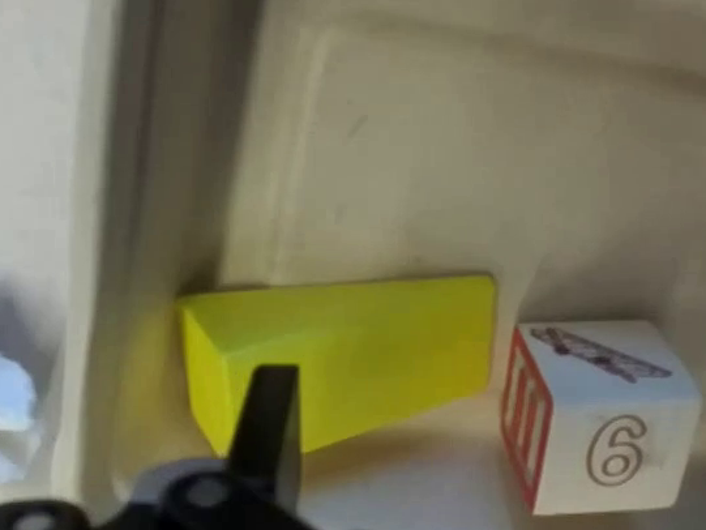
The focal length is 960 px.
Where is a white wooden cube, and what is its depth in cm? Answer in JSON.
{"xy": [610, 422], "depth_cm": 18.3}
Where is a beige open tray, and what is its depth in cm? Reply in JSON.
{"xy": [577, 161], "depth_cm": 19.3}
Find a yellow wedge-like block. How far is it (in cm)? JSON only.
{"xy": [381, 347], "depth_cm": 19.1}
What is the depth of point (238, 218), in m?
0.19
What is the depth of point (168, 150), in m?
0.17
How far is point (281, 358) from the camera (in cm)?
17.9
